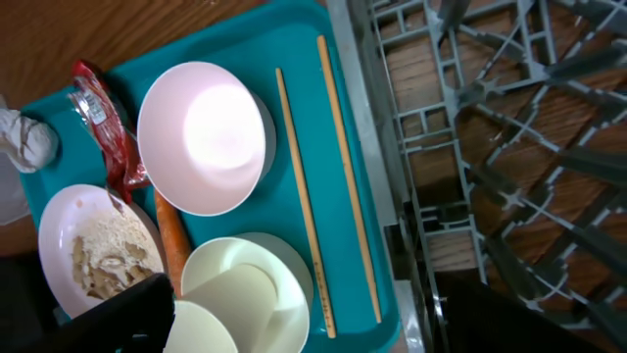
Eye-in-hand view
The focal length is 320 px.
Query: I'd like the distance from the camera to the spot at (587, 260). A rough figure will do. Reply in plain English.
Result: From the lens, the spot at (587, 260) is about 21cm away.
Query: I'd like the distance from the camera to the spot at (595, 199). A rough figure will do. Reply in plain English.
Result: From the lens, the spot at (595, 199) is about 21cm away.
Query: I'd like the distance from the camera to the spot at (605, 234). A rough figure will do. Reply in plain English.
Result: From the lens, the spot at (605, 234) is about 20cm away.
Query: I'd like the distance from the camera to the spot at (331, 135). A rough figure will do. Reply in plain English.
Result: From the lens, the spot at (331, 135) is about 26cm away.
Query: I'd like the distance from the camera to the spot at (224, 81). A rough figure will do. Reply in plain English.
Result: From the lens, the spot at (224, 81) is about 26cm away.
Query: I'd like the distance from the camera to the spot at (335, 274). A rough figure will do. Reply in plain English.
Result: From the lens, the spot at (335, 274) is about 28cm away.
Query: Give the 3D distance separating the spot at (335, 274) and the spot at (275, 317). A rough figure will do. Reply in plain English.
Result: From the spot at (335, 274) to the spot at (275, 317) it is 7cm.
